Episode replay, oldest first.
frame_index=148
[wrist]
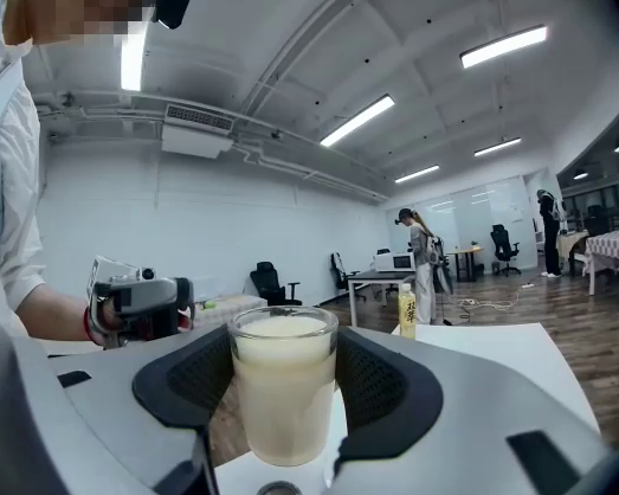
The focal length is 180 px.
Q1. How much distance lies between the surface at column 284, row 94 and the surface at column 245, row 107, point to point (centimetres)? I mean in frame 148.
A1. They're about 67 cm apart.

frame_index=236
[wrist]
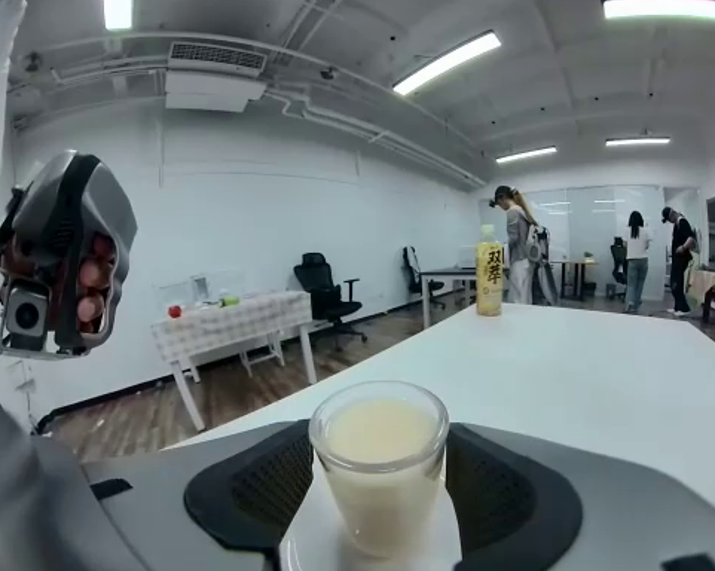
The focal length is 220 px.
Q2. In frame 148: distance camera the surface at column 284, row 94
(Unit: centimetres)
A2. It's roughly 207 cm from the lens.

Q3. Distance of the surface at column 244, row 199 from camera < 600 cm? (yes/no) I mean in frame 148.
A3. Yes.

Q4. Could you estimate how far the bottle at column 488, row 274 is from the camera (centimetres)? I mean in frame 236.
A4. Roughly 43 cm from the viewpoint.

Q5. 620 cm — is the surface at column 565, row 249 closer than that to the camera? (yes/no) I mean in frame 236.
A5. Yes.

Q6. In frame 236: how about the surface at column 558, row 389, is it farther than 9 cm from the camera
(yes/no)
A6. Yes.

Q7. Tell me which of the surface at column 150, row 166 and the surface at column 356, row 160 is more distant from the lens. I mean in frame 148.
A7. That would be the surface at column 356, row 160.

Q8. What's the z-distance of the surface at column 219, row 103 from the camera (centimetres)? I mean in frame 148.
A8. Approximately 178 cm.

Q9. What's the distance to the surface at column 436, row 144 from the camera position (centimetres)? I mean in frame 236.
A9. I'd estimate 396 cm.

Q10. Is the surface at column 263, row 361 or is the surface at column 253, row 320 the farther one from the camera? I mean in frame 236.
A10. It would be the surface at column 263, row 361.

